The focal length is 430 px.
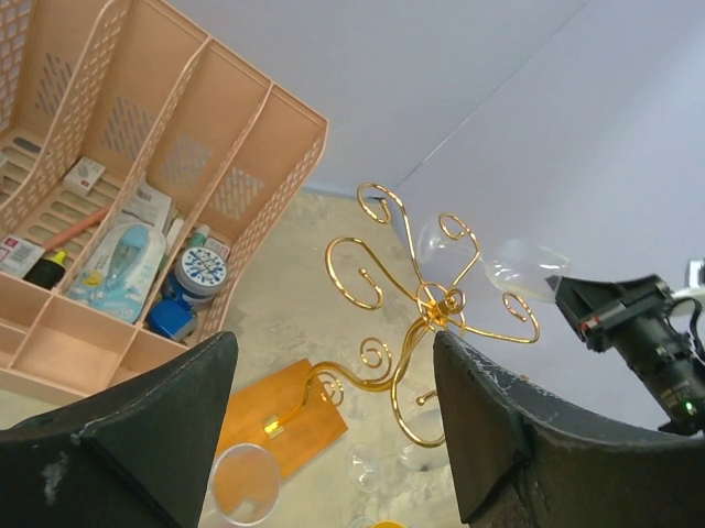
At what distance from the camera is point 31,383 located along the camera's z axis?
0.395m

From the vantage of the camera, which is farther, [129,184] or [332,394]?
[332,394]

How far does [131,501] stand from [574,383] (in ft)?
2.895

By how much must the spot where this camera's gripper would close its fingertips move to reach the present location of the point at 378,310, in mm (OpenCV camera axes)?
(48, 59, 692)

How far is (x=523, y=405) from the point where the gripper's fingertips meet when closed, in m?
0.077

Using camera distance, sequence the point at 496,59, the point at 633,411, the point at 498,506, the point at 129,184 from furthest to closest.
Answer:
the point at 496,59 → the point at 633,411 → the point at 129,184 → the point at 498,506

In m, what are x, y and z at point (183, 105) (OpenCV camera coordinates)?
(-0.215, -0.200, 0.523)

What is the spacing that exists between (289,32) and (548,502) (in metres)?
0.676

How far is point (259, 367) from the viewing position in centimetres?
60.0

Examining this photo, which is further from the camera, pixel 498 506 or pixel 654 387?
pixel 654 387

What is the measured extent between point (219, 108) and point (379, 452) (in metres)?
0.535

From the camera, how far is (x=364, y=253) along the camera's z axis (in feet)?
3.006

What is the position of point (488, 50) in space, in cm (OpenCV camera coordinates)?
(24.7, -41.3, 80.6)

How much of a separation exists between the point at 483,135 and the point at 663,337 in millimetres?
632

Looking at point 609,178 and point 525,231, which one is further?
point 525,231

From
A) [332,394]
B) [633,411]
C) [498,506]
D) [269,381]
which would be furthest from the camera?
[633,411]

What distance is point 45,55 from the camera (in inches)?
19.14

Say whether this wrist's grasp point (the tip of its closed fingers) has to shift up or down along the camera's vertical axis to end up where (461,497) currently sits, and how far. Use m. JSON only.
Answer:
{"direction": "down", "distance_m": 0.035}

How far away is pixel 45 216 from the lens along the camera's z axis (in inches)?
20.42

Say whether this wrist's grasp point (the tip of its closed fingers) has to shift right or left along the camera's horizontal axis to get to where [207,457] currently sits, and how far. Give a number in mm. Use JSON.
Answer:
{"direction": "left", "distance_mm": 33}

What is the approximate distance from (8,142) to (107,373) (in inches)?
13.32

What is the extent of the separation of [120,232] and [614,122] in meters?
0.833

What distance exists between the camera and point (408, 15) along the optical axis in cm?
66.9

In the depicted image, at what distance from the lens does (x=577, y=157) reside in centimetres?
81.9

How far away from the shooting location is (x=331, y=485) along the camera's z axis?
0.569 metres

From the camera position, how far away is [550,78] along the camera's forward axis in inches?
33.44

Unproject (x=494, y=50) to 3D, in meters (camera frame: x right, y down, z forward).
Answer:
(0.260, -0.417, 0.813)
